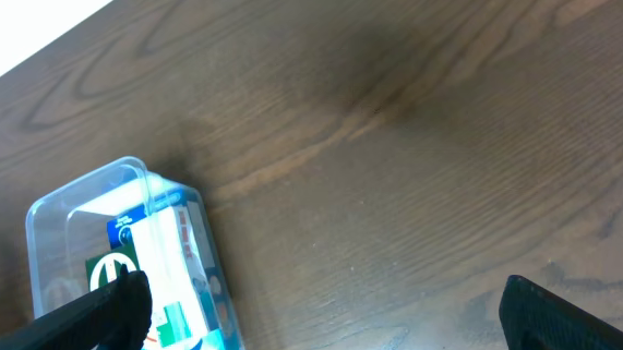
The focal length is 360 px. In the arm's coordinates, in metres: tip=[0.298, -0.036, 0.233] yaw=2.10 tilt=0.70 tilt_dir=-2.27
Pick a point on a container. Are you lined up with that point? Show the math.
Container: at (78, 221)
Where the gripper would land if lowered straight down: (397, 267)
Gap right in the picture ≈ -0.305 m
Gap up in the picture ≈ 0.039 m
Picture right, in the arm's axes = (cos(yaw), sin(yaw)) = (cos(2.10), sin(2.10)) = (-0.505, 0.863)
Picture up, in the arm's axes = (-sin(yaw), cos(yaw)) = (-0.863, -0.505)
Move = gap right · picture right + gap up · picture up = -0.305 · (-0.505, 0.863) + 0.039 · (-0.863, -0.505) = (0.120, -0.283) m
Goal = tip + move = (0.298, -0.036) + (0.120, -0.283) = (0.418, -0.319) m
Length of the move = √(0.120² + (-0.283)²) = 0.307 m
Lined up (within 0.02 m)? 0.307 ≥ 0.02, so no
